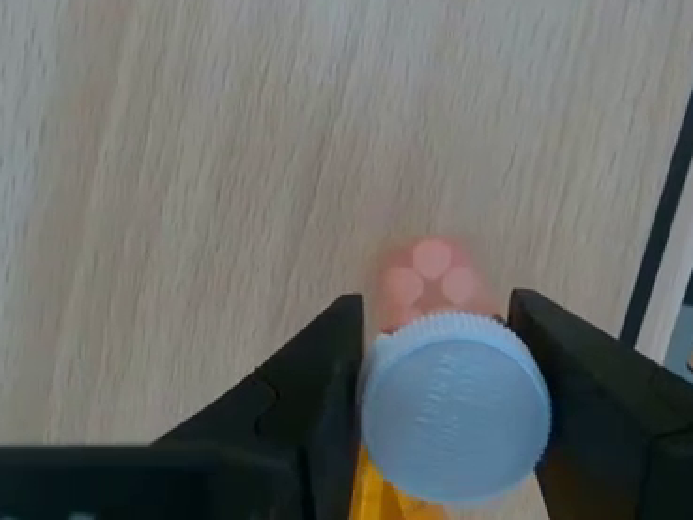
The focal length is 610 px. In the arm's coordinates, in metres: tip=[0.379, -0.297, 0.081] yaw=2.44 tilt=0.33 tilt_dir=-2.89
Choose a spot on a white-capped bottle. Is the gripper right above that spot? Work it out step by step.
White-capped bottle: pixel (457, 410)
Going straight down, the gripper lands at: (435, 318)
Offset right in the image ~ -0.005 m, ignoring height (the point only appears right of the landing spot because of the viewpoint)
Offset up in the image ~ -0.005 m
Image right, in the arm's axes = (cos(yaw), sin(yaw)) = (cos(2.44), sin(2.44)) = (-0.764, 0.645)
Image up, in the arm's axes = (-sin(yaw), cos(yaw)) = (-0.645, -0.764)
Move = offset right * image right + offset up * image up = -0.005 * (-0.764, 0.645) + (-0.005) * (-0.645, -0.764) = (0.007, 0.001) m
Goal = tip + move = (0.379, -0.297) + (0.007, 0.001) = (0.386, -0.296) m
Length of the move = sqrt(0.007**2 + 0.001**2) = 0.007 m
Lined up (within 0.02 m)? 0.007 < 0.02, so yes
